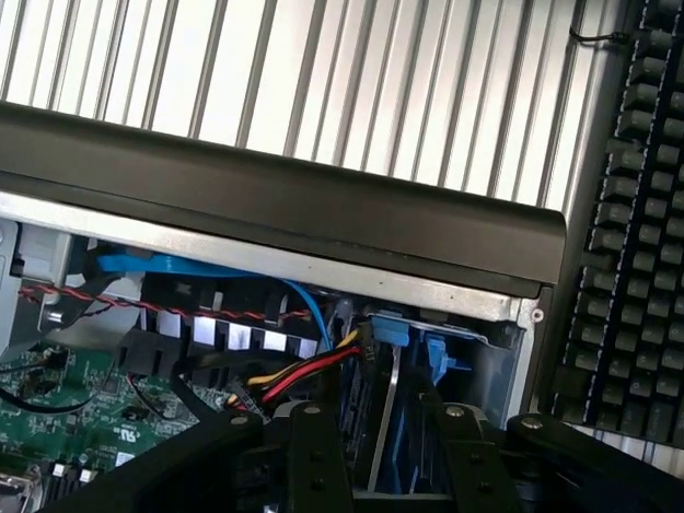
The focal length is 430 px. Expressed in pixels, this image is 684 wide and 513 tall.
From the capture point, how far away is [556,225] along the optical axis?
0.550 feet

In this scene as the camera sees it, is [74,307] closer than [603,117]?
Yes

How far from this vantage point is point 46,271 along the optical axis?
0.810 ft

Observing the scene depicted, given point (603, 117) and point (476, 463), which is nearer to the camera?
point (476, 463)

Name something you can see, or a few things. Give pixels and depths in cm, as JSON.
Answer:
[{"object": "keyboard", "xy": [637, 267], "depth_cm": 29.9}, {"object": "cage", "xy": [484, 361], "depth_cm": 21.2}, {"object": "disk", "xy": [383, 420], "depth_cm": 18.6}, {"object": "computer case", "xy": [275, 200], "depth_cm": 16.8}]

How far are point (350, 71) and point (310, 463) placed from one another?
329 millimetres

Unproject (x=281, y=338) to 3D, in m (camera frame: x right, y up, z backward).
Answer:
(-0.033, -0.046, -0.239)

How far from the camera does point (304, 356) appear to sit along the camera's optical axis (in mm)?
242

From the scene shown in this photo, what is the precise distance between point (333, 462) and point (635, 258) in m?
0.306

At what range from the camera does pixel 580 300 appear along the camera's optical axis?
30.8cm

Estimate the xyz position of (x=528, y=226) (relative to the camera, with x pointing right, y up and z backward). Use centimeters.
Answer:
(7.2, 1.1, -16.7)

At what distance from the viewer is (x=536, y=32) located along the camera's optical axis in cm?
34.2

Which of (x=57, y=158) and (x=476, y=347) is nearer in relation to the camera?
(x=57, y=158)

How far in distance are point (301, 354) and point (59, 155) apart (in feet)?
0.490

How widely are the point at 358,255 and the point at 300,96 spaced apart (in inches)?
8.86

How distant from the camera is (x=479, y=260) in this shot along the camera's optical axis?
166 mm

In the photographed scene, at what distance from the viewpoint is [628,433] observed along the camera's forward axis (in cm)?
30.1

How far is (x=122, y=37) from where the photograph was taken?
1.158ft
